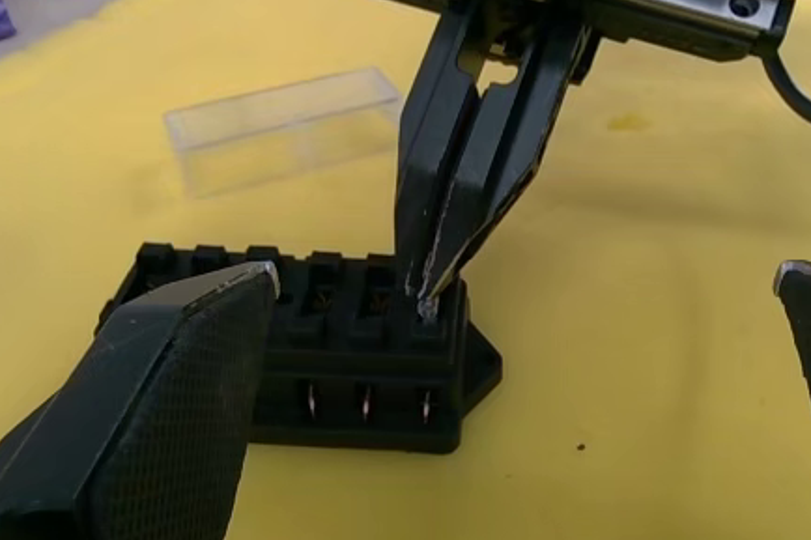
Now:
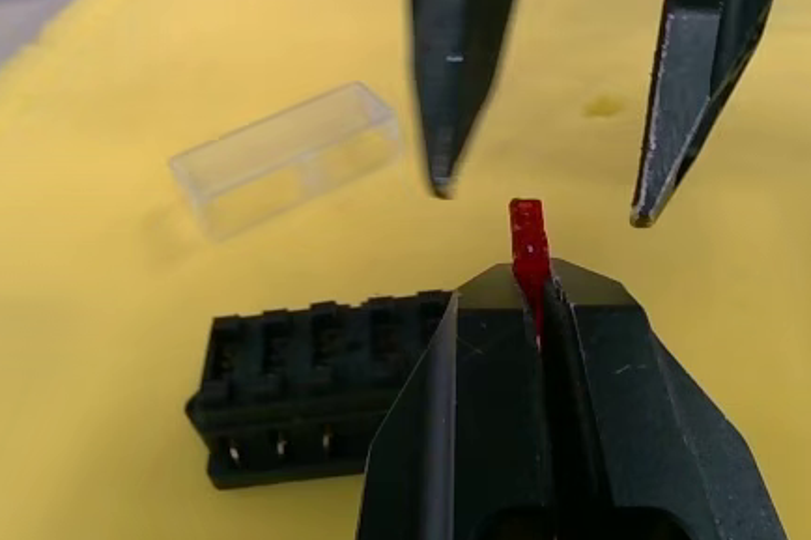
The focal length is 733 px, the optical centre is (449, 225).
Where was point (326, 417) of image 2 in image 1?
hidden
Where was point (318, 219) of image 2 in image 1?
[302, 190]
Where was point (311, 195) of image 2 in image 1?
[301, 167]
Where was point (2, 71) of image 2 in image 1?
[54, 39]
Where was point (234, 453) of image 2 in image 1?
hidden
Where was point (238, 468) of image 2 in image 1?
hidden
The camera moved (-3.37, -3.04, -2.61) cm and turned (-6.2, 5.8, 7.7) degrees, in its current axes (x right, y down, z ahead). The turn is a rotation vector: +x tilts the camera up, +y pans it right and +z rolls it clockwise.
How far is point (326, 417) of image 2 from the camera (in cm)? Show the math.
In image 1: hidden, so can't triangulate
Estimated depth: about 20.1 cm
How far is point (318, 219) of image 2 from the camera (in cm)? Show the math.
In image 1: (302, 190)
Lens distortion: small
Corrected for the turn = (302, 190) rotated by (6.2, -5.8, -7.7) degrees = (212, 134)
Shift in x = 212 - 318 = -106 px
Pixels from centre = 212 - 449 = -237 px
Depth = (focal length * move right - pixels from centre * move ahead) / shift = (733 * (-3.37) - (-237) * (-2.61)) / (-106) = (-2470.21 - 618.57) / (-106) = -3088.78 / (-106) = 29.1 cm
